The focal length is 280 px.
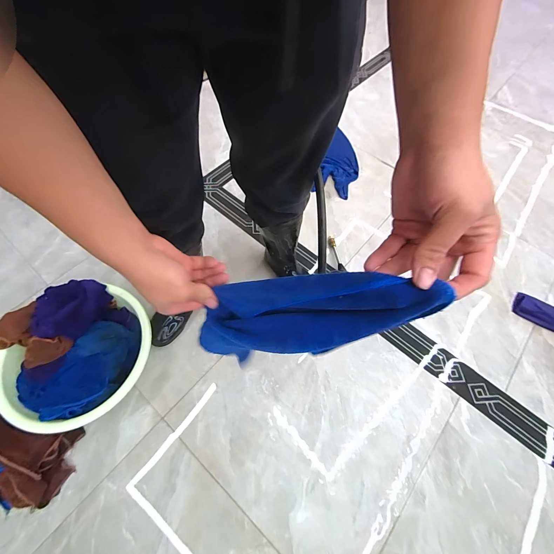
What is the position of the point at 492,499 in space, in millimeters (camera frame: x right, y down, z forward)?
(534, 552, 685)

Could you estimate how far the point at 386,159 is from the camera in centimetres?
128.4

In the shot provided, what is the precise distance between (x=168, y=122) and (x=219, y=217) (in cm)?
66.1

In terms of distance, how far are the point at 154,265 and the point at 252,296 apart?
0.12m

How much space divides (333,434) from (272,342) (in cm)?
56.2

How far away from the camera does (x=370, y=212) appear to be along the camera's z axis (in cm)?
108.9

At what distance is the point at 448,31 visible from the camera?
0.20m

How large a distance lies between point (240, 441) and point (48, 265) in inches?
34.18

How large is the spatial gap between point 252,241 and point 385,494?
32.39 inches

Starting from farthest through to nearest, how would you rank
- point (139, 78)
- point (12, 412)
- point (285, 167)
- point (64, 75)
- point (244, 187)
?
1. point (12, 412)
2. point (244, 187)
3. point (285, 167)
4. point (139, 78)
5. point (64, 75)

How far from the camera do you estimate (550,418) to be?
75.9 centimetres

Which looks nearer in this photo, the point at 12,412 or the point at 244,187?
the point at 244,187

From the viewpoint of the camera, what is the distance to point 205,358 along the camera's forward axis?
32.46 inches

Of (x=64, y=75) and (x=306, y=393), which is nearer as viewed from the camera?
(x=64, y=75)

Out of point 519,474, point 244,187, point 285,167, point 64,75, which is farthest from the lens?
point 519,474

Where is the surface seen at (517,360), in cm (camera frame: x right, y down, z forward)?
(74.1, 25.7, 85.3)

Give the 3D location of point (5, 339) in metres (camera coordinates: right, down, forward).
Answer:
(-0.662, 0.153, 0.675)

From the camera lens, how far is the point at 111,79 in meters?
0.32

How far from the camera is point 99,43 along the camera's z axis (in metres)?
0.30

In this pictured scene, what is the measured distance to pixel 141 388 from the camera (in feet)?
2.57

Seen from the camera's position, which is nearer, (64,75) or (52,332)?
(64,75)

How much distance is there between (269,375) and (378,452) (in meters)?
0.34

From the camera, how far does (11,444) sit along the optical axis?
62.5 cm
